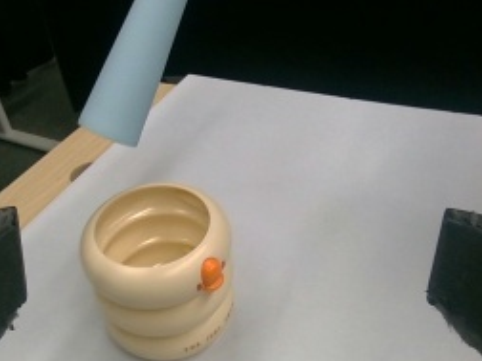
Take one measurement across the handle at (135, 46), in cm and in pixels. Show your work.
Real size ≈ 2.6 cm
Edge pixels: (116, 39), (168, 58)
Apparent size = √((168 − 116)² + (58 − 39)²) = 55 px
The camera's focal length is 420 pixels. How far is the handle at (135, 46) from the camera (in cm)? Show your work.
Distance from the camera = focal length × real size / apparent size = 420 × 2.6 / 55 = 19.9 cm
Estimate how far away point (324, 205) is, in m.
0.419
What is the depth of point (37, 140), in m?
1.846
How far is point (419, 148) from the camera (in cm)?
47.6
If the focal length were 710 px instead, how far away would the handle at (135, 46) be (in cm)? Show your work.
Distance from the camera = focal length × real size / apparent size = 710 × 2.6 / 55 = 33.6 cm
